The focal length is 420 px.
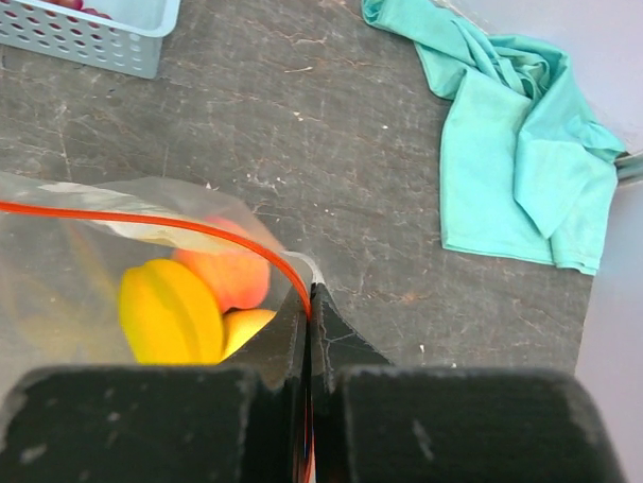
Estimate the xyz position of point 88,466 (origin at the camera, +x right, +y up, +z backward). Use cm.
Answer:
(-1.7, -1.6, -2.9)

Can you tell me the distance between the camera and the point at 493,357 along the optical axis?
0.497 m

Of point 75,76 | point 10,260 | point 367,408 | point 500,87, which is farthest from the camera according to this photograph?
point 500,87

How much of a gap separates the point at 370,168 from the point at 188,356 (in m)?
0.298

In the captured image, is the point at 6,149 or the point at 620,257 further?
the point at 620,257

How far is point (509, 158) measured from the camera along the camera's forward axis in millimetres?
552

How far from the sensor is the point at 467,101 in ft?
1.658

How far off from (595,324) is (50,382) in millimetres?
679

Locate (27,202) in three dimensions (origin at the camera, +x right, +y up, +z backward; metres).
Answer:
(-0.244, 0.033, -0.336)

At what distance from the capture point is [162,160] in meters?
0.388

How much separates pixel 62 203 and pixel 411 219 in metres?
0.352

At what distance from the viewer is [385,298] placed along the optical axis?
1.489 feet

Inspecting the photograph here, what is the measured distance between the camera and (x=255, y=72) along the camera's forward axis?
43.9 cm

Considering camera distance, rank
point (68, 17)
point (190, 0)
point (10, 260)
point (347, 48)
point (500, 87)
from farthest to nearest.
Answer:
1. point (500, 87)
2. point (347, 48)
3. point (190, 0)
4. point (10, 260)
5. point (68, 17)

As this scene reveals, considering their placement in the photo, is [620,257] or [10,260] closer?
[10,260]

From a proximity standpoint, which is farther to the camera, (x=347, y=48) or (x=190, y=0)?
(x=347, y=48)

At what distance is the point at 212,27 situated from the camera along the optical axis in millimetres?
429

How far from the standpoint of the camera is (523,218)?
0.542m

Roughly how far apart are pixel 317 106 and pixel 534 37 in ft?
1.059

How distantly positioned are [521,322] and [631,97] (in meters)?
0.353

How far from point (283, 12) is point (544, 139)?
1.234 feet

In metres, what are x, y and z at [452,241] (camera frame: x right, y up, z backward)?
(0.154, 0.000, -0.488)

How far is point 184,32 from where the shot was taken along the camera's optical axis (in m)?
0.416
